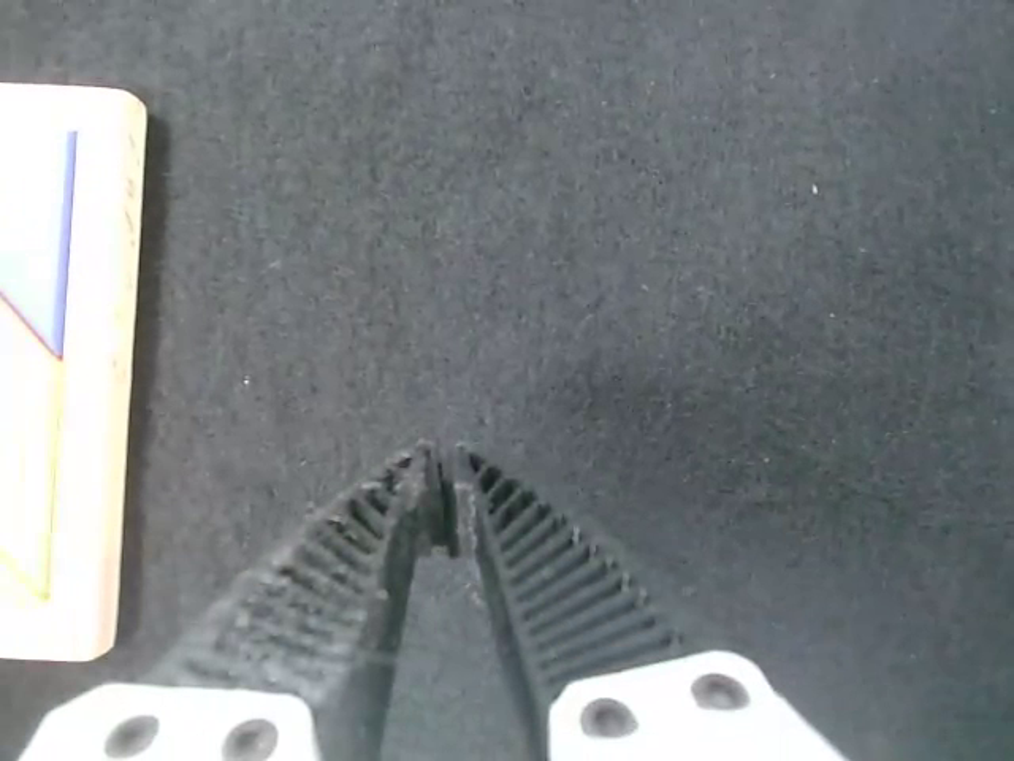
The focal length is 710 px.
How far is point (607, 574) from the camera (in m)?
0.096
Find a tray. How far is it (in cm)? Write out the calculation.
Position in the image: (95, 363)
Endpoints: (73, 86), (73, 660)
Size in the image = 660 − 86 = 574 px
Real size ≈ 12.0 cm
Distance = focal length × real size ÷ size in the image = 710 × 12.0 ÷ 574 = 14.8 cm
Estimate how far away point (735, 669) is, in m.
0.079
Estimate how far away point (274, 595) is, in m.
0.091
